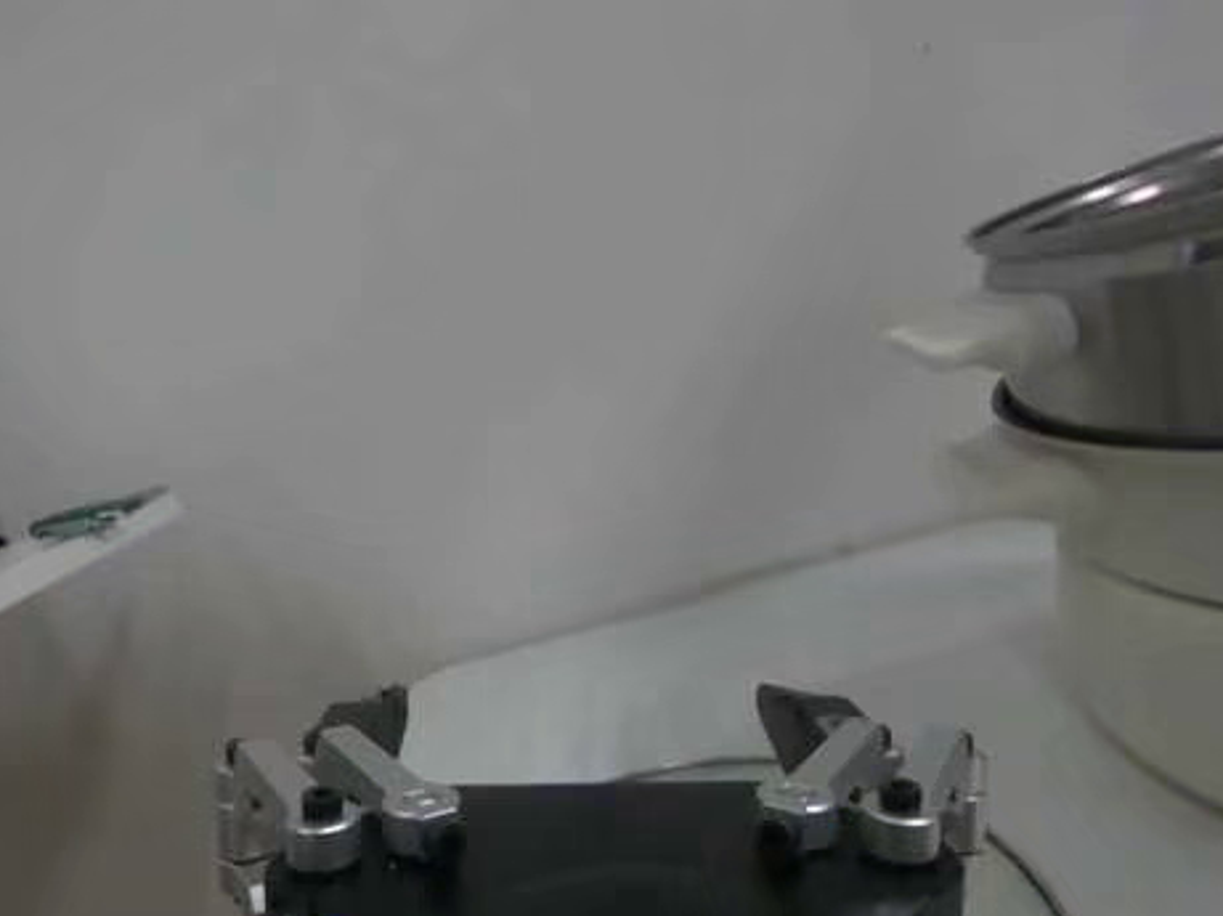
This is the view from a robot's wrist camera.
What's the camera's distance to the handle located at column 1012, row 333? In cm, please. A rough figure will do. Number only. 30
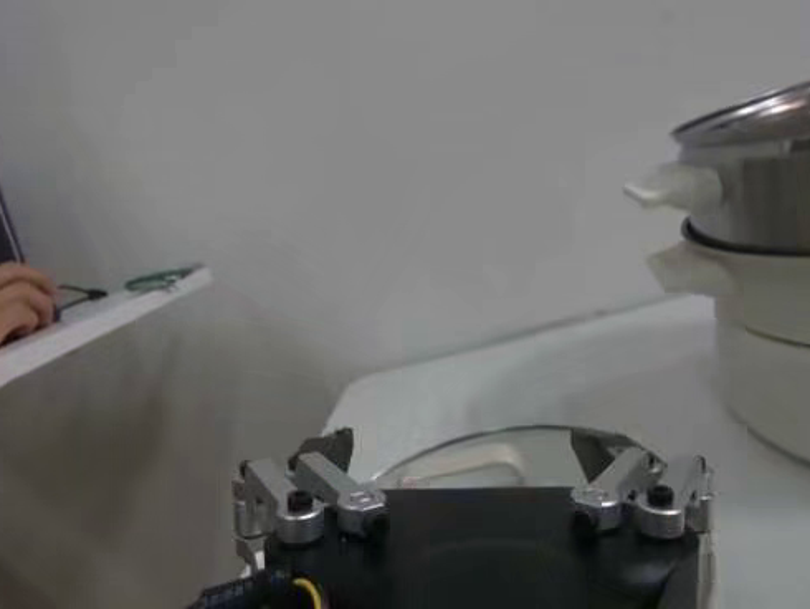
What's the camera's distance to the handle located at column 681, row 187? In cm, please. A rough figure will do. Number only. 33
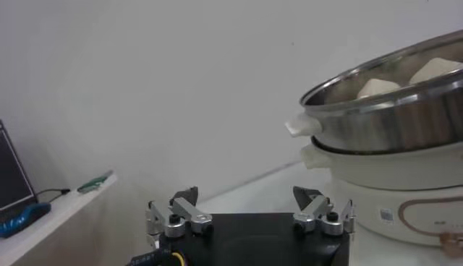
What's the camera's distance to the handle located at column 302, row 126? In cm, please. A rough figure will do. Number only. 36
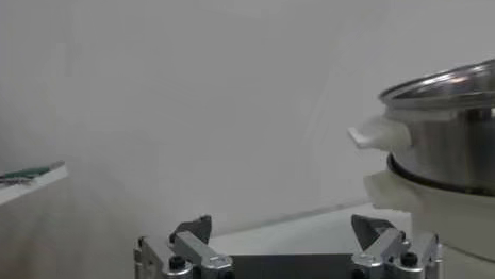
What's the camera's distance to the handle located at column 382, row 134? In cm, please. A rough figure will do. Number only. 31
